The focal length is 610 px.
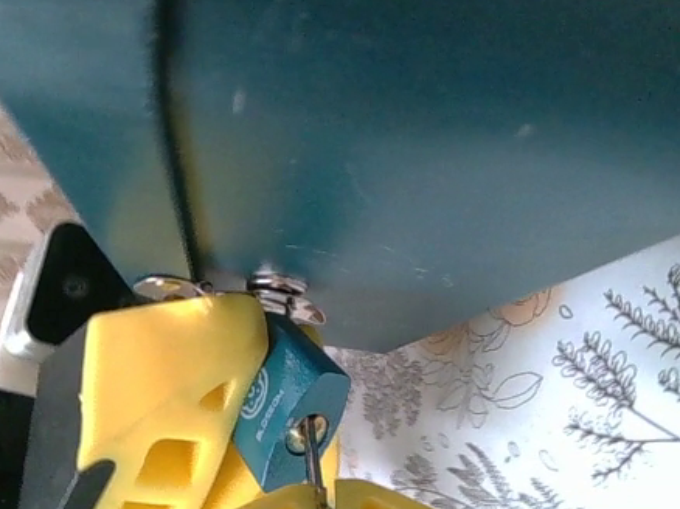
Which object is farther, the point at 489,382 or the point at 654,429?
the point at 489,382

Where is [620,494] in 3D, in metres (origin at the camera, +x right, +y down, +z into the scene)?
(0.060, 0.051, 0.129)

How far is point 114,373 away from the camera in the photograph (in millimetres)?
107

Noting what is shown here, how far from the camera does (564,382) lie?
0.147m

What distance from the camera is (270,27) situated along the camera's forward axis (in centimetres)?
5.1

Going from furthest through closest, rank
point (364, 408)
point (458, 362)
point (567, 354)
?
1. point (364, 408)
2. point (458, 362)
3. point (567, 354)

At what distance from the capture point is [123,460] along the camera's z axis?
98 millimetres

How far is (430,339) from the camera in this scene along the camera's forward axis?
206 mm

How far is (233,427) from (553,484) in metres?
0.085

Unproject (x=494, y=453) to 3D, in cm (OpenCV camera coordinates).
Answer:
(4.3, 5.6, 16.8)

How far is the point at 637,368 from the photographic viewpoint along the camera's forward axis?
5.07 inches

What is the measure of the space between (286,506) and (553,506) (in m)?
0.092

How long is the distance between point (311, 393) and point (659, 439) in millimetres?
75

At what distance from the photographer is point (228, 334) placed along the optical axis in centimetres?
10.9

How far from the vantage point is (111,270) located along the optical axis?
0.191 m

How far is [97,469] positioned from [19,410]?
0.219ft

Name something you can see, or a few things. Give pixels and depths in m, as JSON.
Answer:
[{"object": "blue padlock", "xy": [287, 408], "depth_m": 0.098}, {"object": "thin key", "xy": [314, 481], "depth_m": 0.090}]

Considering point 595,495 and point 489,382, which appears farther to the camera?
point 489,382
